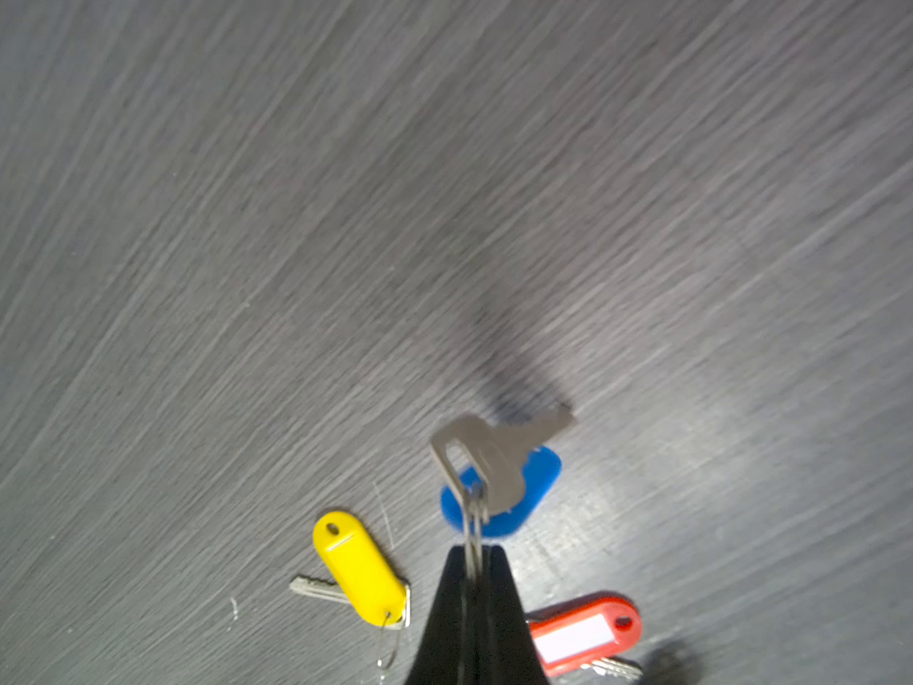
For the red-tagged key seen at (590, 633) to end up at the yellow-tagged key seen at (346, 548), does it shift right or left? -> Left
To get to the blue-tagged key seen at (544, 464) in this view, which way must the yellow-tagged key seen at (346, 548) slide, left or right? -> Right
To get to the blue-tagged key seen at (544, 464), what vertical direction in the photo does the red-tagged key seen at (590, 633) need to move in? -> Up
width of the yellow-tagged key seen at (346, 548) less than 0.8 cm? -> No
